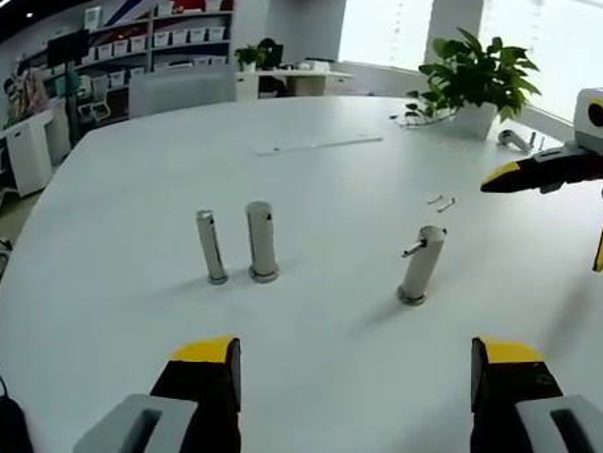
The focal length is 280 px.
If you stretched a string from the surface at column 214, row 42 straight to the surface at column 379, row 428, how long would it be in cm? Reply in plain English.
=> About 536.3 centimetres apart.
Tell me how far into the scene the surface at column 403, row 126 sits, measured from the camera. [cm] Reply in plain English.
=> Estimated at 72.8 centimetres.
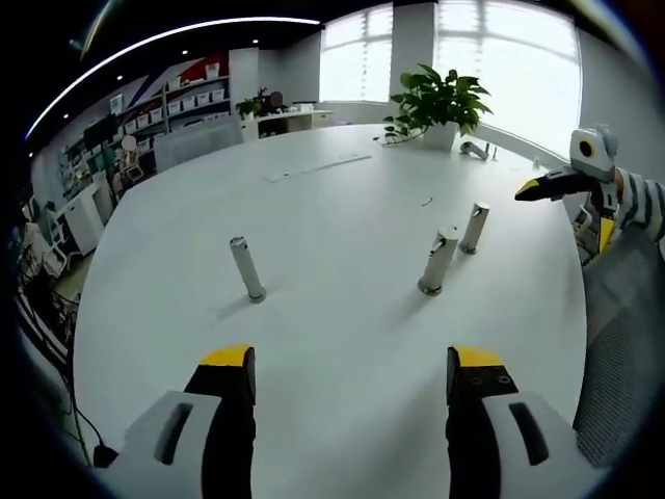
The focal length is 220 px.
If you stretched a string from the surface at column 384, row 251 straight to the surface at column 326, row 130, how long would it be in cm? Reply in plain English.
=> About 97.5 centimetres apart.
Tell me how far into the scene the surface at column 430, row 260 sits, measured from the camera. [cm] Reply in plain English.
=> Estimated at 18.2 centimetres.
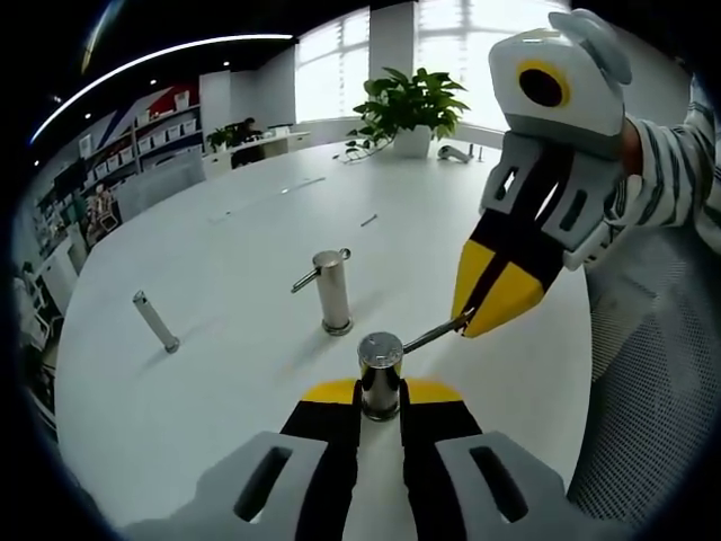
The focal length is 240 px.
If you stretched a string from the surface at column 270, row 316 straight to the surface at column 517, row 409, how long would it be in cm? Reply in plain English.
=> About 21.2 centimetres apart.
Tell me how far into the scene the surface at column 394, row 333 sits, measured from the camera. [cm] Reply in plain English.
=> Estimated at 18.4 centimetres.
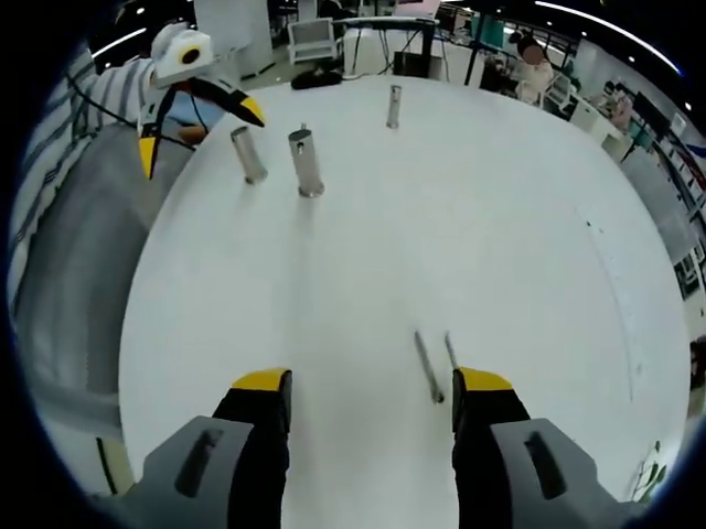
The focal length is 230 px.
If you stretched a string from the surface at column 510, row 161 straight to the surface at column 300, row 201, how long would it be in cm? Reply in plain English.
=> About 28.3 centimetres apart.
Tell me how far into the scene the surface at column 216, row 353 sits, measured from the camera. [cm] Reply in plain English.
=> Estimated at 14.0 centimetres.
